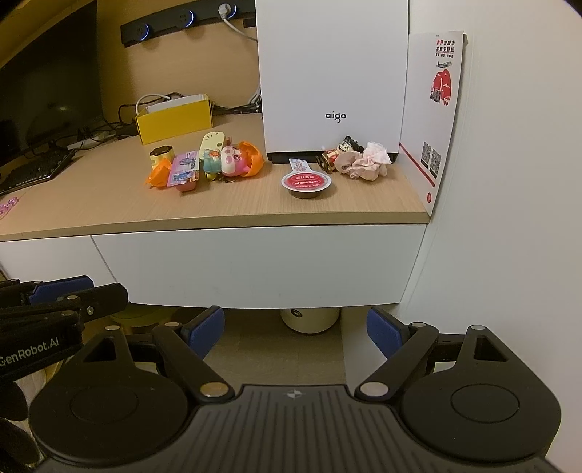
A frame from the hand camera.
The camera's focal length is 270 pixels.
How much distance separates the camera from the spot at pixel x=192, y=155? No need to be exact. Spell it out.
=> Thirty-eight centimetres
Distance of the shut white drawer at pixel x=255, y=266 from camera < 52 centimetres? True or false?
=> True
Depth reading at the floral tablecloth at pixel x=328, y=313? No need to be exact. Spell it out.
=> Floral tablecloth not visible
